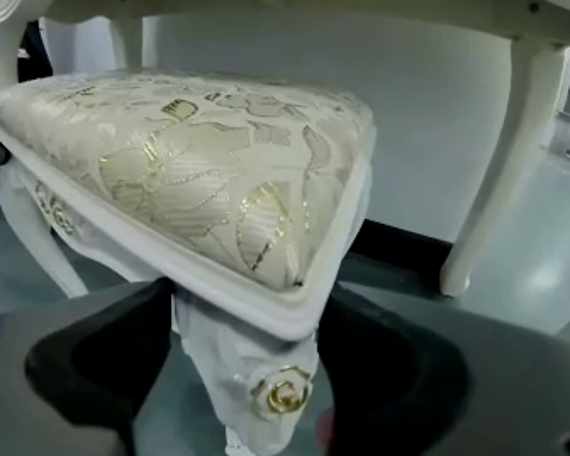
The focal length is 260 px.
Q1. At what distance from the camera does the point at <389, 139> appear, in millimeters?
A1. 500mm

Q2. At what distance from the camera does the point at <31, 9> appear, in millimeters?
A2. 152mm

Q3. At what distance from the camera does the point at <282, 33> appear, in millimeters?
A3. 429mm

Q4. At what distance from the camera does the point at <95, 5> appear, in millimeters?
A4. 333mm

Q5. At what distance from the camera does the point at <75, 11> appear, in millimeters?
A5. 301mm

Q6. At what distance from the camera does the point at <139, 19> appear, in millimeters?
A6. 444mm

